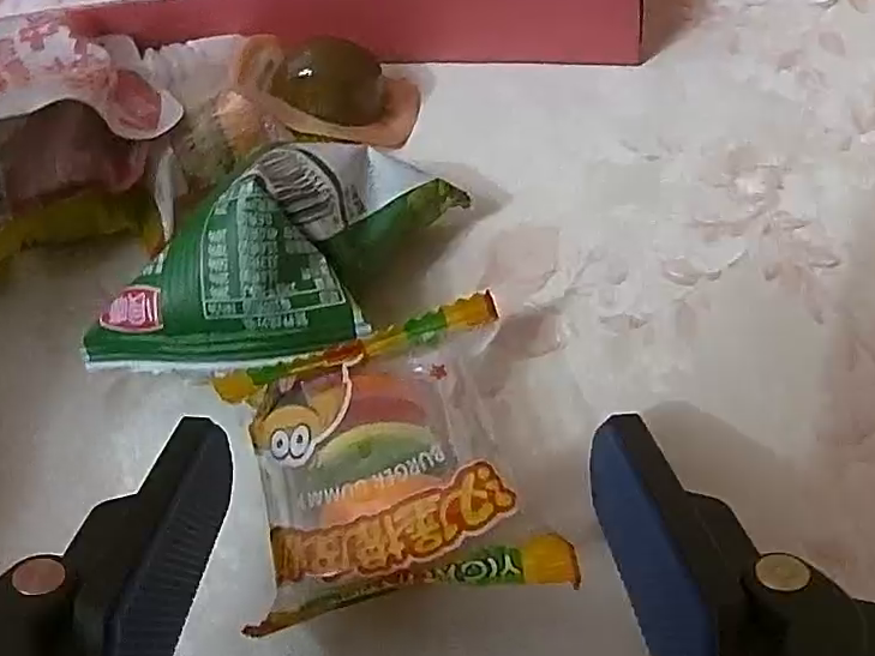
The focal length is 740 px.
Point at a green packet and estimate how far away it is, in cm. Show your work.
Position in the image: (246, 281)
Edge pixels: (197, 210), (346, 339)
Apparent size = sqrt((346 - 197)^2 + (339 - 210)^2) = 197 px
Real size: about 3.6 cm
Distance = focal length * real size / apparent size = 740 * 3.6 / 197 = 13.5 cm
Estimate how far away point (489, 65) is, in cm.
19.1
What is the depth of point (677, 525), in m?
0.08
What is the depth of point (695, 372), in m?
0.13
